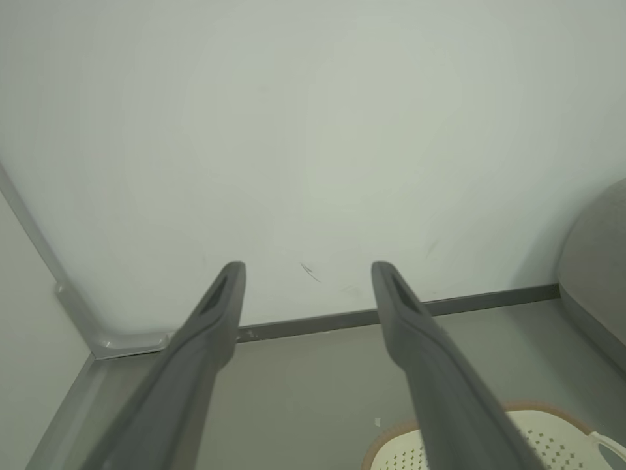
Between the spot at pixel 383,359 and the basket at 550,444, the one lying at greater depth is the spot at pixel 383,359.
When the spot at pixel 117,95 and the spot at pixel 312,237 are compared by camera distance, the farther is the spot at pixel 312,237.
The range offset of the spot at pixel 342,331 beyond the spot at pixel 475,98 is 23.1 cm.
